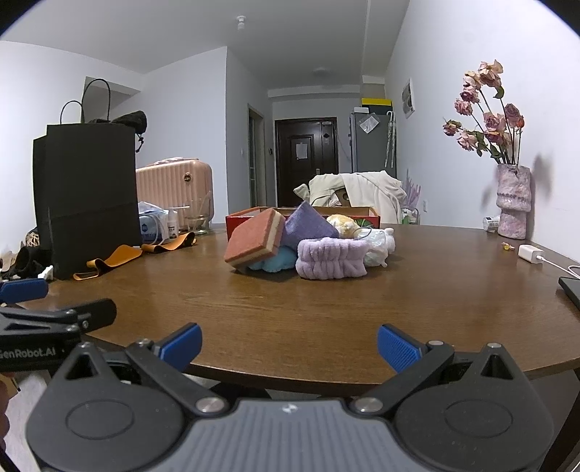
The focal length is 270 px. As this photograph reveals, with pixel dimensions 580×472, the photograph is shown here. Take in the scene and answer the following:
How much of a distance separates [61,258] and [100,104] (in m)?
4.276

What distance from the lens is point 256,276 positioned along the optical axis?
411 mm

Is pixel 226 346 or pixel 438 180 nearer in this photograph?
pixel 226 346

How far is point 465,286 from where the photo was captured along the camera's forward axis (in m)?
0.331

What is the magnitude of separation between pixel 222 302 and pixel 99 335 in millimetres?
158

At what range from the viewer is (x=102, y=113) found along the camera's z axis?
114.47 inches

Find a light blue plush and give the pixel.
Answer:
(277, 262)

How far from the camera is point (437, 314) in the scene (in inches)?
10.49

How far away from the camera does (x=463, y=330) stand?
0.228 metres

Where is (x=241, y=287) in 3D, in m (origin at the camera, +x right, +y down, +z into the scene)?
(-0.069, 0.035, 0.369)

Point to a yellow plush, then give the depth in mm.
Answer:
(343, 223), 432 mm

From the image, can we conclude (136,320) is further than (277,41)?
No

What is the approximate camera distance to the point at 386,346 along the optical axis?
0.121m

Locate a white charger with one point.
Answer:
(531, 253)

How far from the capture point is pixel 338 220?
0.438 m

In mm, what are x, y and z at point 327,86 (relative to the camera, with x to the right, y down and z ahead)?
(652, -3146, 4072)

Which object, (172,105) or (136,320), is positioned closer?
(136,320)

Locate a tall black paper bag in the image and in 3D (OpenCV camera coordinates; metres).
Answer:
(87,196), at (-0.439, -0.141, 0.447)

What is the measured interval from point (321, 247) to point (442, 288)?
181mm

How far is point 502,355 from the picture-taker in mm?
67

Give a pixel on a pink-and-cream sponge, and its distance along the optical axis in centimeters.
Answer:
[254,240], 38.8 centimeters

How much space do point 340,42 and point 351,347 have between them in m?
3.589

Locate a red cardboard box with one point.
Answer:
[241,215]
